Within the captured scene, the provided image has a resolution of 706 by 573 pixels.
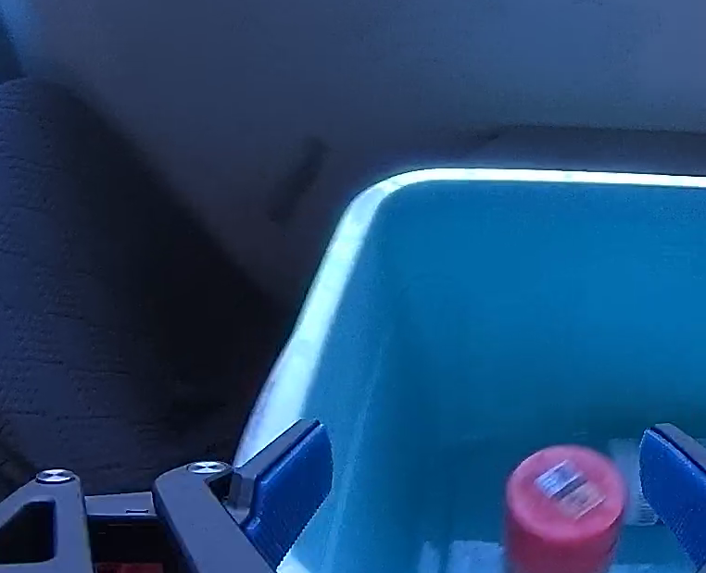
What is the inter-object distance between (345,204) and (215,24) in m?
0.285

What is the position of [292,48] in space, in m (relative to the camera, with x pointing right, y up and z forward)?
(-0.078, 0.277, 0.784)

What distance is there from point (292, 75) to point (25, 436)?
0.509 metres

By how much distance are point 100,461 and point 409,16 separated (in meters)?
0.597

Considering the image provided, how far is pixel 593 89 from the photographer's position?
718 mm

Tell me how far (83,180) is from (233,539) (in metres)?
0.827

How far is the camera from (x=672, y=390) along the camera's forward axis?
1.243ft

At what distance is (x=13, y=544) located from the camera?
8.3 centimetres

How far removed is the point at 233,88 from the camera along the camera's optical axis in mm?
835

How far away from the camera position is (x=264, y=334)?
1001 millimetres

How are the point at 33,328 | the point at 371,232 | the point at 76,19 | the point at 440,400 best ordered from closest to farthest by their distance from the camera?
1. the point at 371,232
2. the point at 440,400
3. the point at 33,328
4. the point at 76,19

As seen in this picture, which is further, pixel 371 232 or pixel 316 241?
pixel 316 241

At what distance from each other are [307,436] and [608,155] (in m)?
0.663

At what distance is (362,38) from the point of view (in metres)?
0.756

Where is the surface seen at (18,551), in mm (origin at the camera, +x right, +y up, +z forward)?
(-48, -36, 83)

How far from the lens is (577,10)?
67.0cm

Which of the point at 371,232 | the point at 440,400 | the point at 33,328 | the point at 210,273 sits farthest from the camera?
the point at 210,273

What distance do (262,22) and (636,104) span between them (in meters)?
0.444

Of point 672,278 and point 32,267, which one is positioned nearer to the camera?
point 672,278

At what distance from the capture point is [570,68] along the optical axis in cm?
71.2

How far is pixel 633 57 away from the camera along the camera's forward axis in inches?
26.85

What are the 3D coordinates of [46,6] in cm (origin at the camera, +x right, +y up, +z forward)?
(-43.2, 36.5, 82.5)

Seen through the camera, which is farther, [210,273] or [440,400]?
[210,273]
